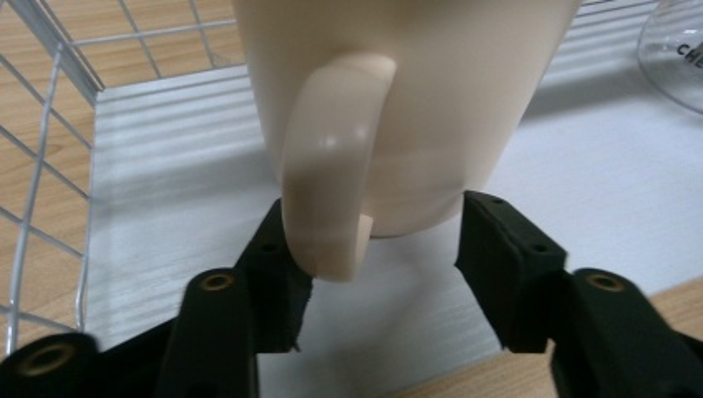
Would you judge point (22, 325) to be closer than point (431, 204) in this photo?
No

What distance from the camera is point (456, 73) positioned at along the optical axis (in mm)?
64

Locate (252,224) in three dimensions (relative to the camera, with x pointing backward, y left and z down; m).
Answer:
(-0.129, 0.036, 0.009)

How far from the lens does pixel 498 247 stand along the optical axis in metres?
0.08

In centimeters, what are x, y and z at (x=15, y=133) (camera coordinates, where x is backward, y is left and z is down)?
(-16.6, 15.6, -3.1)

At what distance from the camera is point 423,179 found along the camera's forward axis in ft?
0.29

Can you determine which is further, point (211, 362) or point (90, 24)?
point (90, 24)

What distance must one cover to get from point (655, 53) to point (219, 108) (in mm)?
195

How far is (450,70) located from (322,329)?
84 millimetres

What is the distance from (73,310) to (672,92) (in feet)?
0.85

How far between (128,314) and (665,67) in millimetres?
233

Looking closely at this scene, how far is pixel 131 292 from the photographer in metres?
0.12

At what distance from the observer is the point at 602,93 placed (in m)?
0.17

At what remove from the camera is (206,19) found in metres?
0.21

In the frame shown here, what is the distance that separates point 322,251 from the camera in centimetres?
6.2

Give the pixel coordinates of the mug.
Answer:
[398,100]

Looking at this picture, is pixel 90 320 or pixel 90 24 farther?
pixel 90 24

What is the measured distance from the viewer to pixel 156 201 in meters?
0.13
